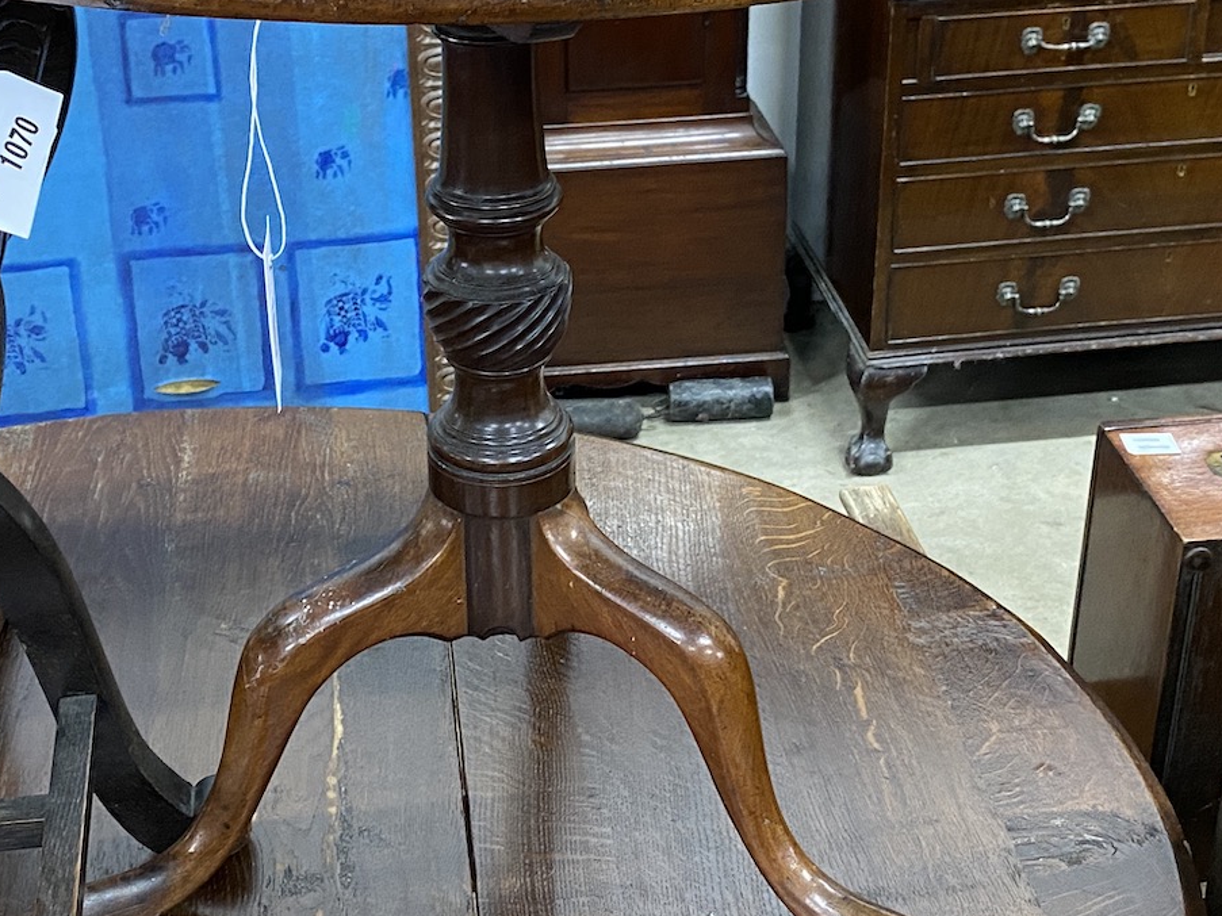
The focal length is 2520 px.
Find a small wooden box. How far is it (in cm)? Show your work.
Location: (1175, 593)
Edge pixels: (1180, 422), (1196, 863)
Apparent size = √((1196 - 1180)² + (863 - 422)²) = 441 px
Physical size ≈ 32.6 cm
Distance = focal length × physical size / apparent size = 2520 × 32.6 / 441 = 186.3 cm
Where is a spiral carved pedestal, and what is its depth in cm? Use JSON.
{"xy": [520, 558], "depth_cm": 155.7}
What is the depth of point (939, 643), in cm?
178.6
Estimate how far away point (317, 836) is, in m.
1.65
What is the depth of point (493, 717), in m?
1.75
